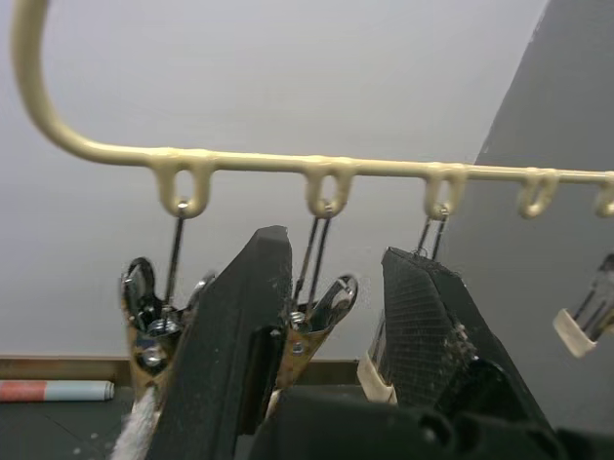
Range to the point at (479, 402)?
about 65 millimetres

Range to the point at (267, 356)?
about 65 millimetres

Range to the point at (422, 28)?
about 601 millimetres

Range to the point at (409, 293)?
about 87 millimetres

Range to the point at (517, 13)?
about 622 millimetres

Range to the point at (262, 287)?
about 73 millimetres

